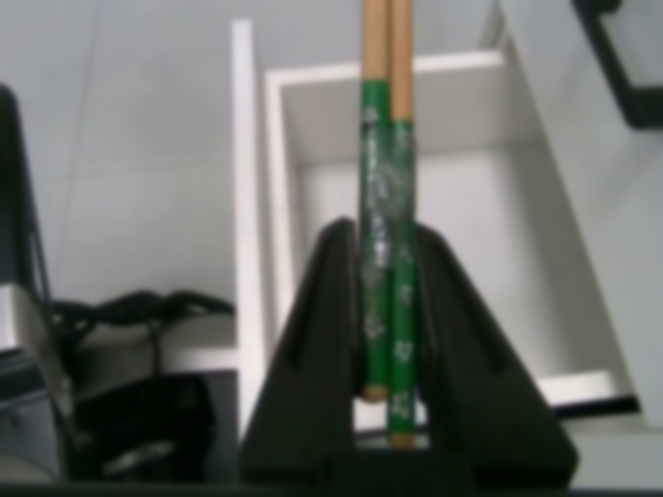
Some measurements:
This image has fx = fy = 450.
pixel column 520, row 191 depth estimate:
21.9 inches
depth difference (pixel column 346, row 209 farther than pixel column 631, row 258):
11.0 inches
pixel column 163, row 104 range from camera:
45.1 inches
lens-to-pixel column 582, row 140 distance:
11.5 inches
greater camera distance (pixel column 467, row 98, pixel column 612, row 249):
pixel column 467, row 98
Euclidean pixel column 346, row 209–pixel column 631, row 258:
12.8 inches
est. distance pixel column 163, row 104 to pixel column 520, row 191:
36.5 inches
